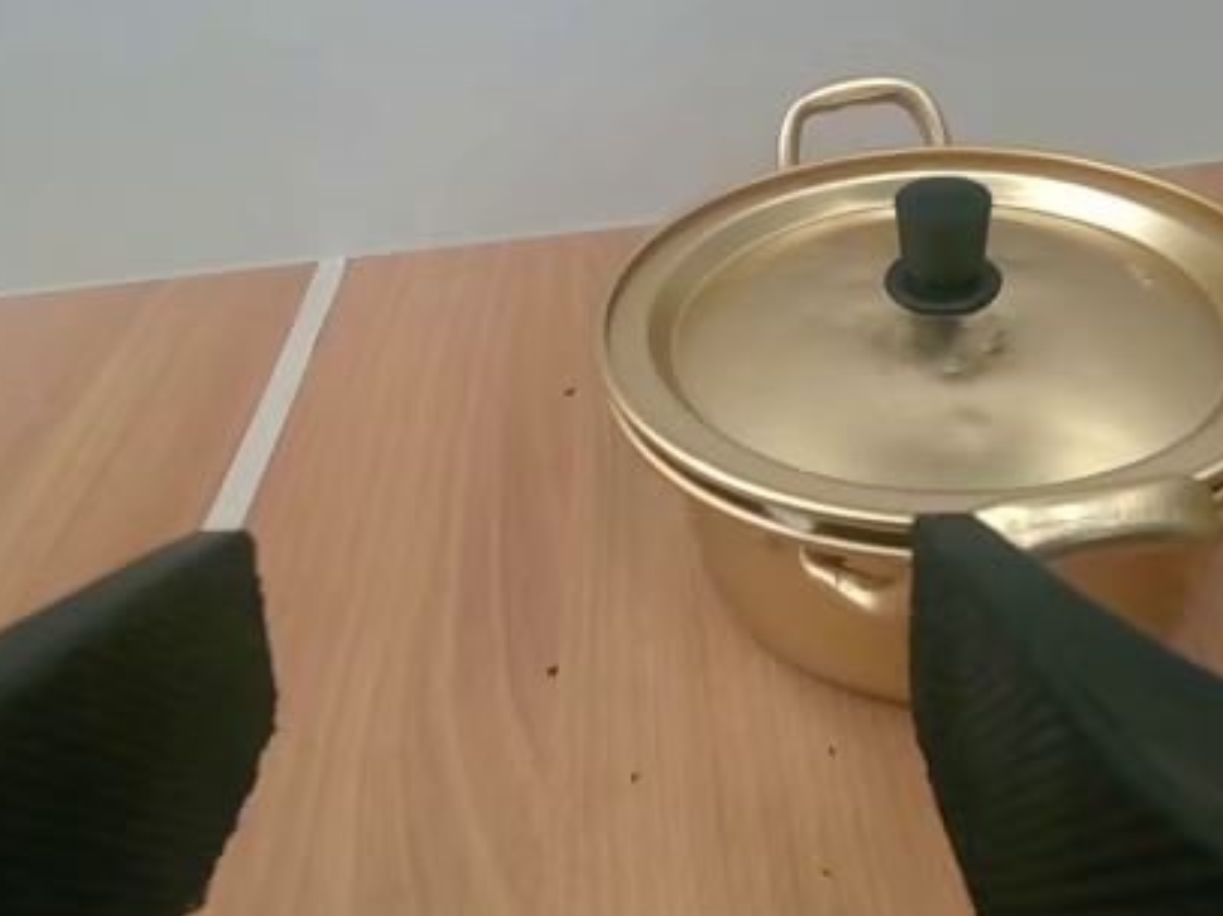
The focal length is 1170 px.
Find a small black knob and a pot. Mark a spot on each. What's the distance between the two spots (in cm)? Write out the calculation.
Small black knob: pixel (939, 280), depth ≈ 27.7 cm
Pot: pixel (1047, 343), depth ≈ 26.7 cm
Difference across the image ≈ 2.7 cm
Depth difference = 27.7 − 26.7 = 1.0 cm
Total distance = √(difference across the image² + depth difference²) = √(2.7² + 1.0²) = 2.9 cm
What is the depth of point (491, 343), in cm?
43.1
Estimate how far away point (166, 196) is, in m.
0.479
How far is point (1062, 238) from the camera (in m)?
0.311
